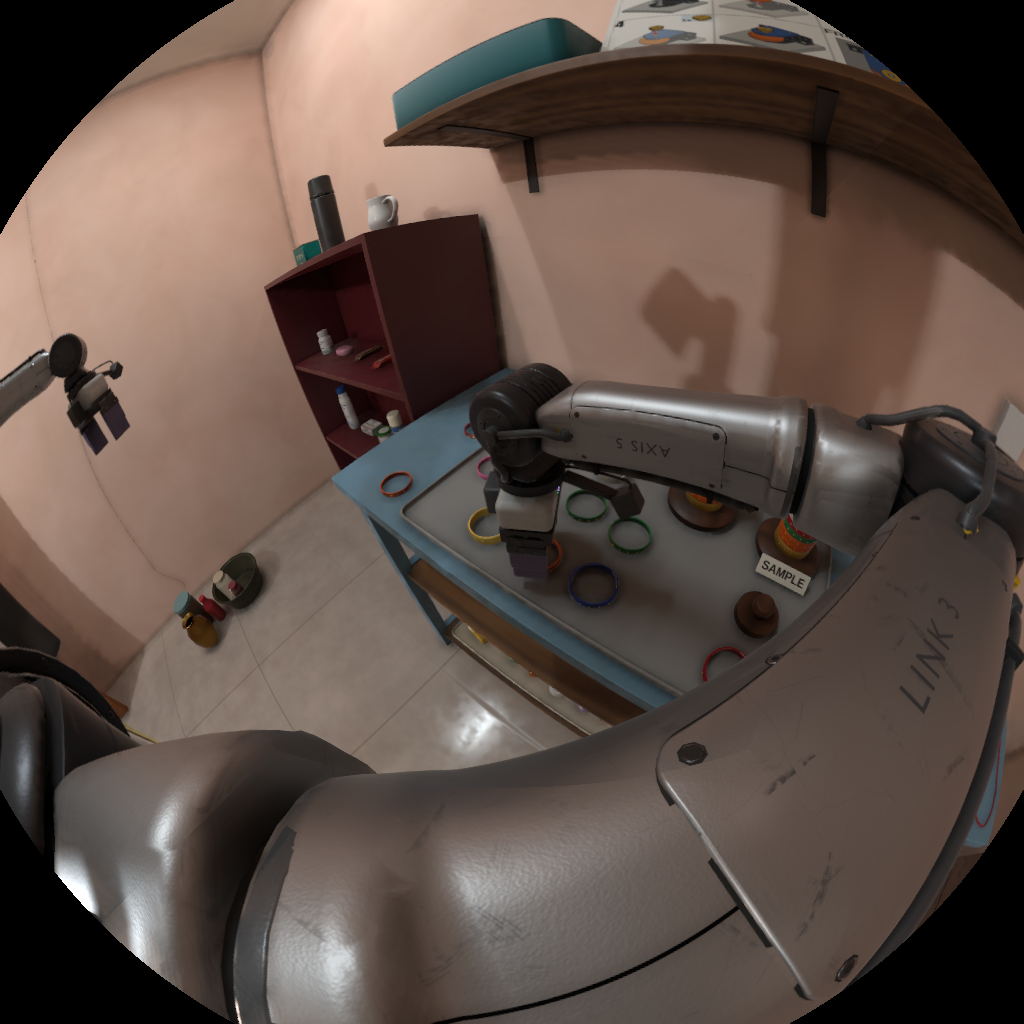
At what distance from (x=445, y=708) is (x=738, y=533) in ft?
3.297

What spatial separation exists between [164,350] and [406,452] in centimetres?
150.9

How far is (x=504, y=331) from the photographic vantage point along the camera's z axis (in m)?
0.820

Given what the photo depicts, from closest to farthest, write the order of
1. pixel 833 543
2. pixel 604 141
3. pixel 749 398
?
pixel 833 543, pixel 749 398, pixel 604 141

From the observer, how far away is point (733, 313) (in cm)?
44.9

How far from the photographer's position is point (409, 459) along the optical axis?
63.6 centimetres

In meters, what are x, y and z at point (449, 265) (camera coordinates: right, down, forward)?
(-0.136, -0.538, 0.626)

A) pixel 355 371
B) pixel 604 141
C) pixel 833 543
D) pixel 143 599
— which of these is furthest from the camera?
pixel 143 599

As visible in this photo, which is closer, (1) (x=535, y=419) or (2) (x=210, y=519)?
(1) (x=535, y=419)

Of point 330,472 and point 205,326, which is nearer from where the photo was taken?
point 205,326

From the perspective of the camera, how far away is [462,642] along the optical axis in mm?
1074

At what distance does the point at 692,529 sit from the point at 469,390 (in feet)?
1.984

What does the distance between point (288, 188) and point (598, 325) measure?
1664 mm

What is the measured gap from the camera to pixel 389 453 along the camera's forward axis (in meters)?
0.660

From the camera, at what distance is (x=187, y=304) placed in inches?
34.94

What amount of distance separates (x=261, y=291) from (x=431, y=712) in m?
1.975

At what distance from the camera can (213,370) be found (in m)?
1.147

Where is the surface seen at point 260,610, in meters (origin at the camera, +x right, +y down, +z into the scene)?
(-1.201, 0.470, 1.331)

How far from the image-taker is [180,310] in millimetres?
873

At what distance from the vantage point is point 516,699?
3.336ft

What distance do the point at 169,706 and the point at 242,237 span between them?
2.274 m

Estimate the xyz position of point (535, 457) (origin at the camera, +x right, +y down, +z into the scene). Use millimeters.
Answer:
(19, -44, 284)
